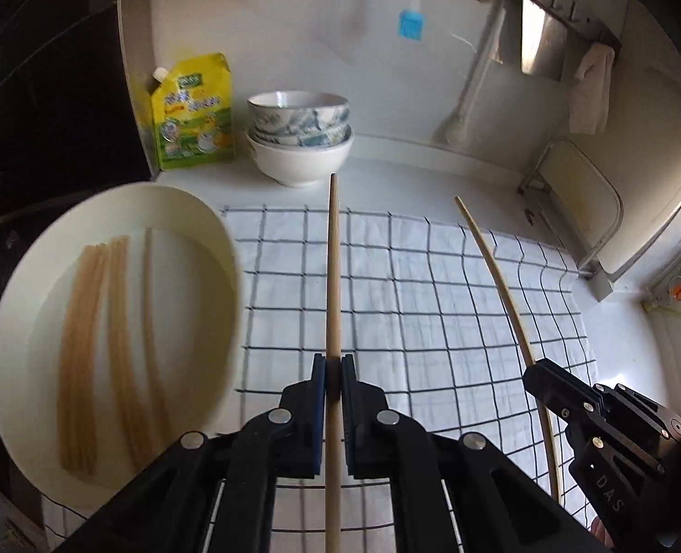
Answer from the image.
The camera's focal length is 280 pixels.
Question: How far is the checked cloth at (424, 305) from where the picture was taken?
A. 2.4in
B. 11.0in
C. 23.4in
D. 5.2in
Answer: B.

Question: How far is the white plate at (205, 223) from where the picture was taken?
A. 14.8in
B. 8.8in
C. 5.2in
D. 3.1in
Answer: B.

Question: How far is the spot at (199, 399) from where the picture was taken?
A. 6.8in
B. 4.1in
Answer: A.

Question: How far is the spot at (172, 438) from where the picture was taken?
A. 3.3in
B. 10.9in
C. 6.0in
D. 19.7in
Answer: C.

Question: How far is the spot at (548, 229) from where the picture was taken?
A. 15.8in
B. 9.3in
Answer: A.

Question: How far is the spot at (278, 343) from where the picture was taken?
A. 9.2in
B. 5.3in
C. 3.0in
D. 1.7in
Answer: A.

